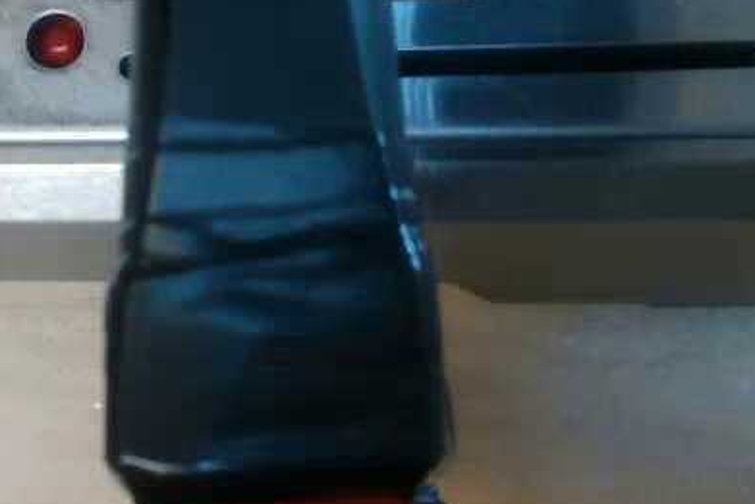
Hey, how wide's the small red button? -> ~0.010 m
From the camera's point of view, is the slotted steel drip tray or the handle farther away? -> The slotted steel drip tray
